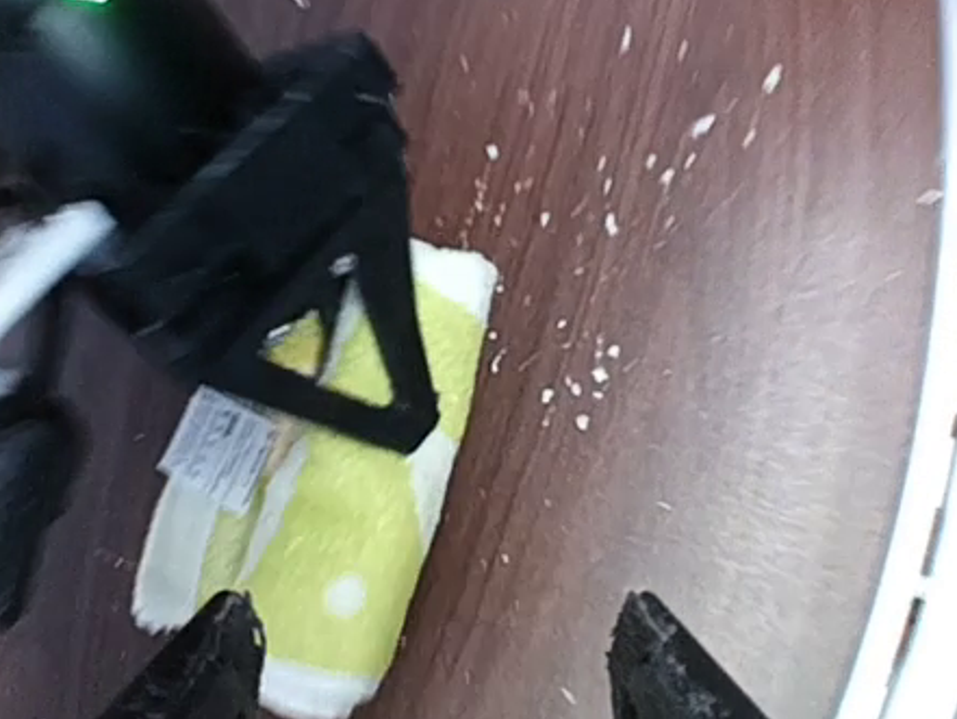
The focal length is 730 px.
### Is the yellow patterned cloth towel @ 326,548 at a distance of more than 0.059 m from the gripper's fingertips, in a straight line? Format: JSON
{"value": true}

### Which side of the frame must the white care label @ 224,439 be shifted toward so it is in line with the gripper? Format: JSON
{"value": "right"}

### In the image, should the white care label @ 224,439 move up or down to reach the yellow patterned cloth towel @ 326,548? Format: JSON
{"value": "down"}

